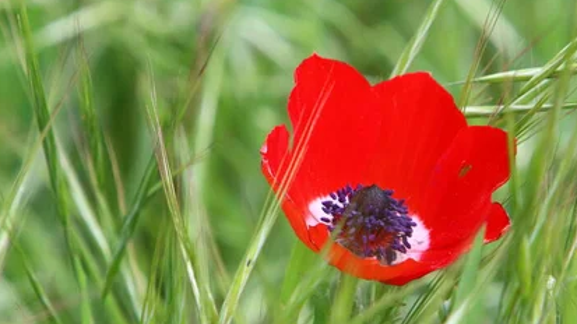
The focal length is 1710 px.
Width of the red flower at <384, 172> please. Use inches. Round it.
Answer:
Looks like 2 inches.
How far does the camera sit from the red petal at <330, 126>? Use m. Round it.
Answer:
Looks like 0.34 meters.
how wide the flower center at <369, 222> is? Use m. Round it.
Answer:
I'd say 0.02 meters.
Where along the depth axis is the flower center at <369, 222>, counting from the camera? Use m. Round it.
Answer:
0.34 meters.
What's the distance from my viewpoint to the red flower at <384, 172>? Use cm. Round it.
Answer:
Estimated at 36 centimeters.
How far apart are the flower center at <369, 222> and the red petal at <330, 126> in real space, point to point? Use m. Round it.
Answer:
Close to 0.02 meters.
